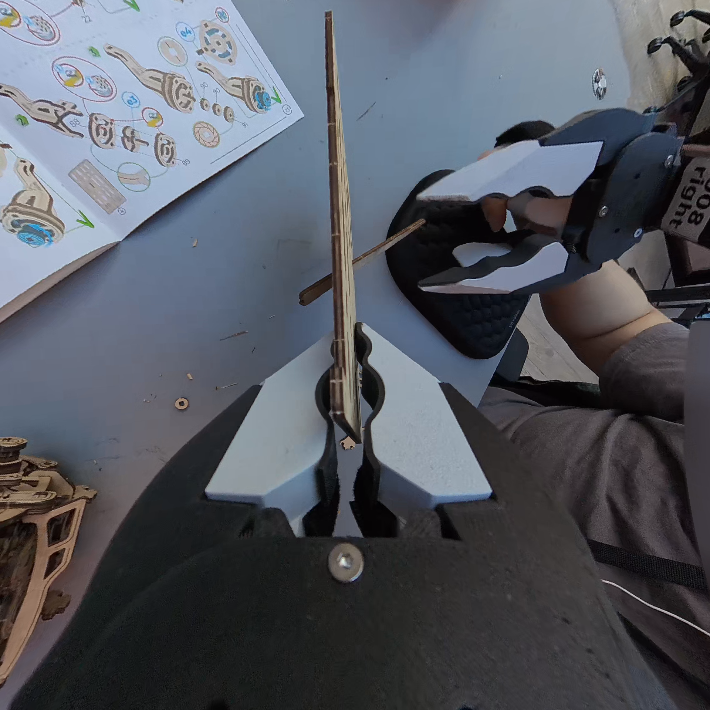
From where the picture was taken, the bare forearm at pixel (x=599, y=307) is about 36.0 centimetres away.
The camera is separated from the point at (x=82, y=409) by 17.1 centimetres.
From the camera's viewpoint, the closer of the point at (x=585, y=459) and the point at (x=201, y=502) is the point at (x=201, y=502).
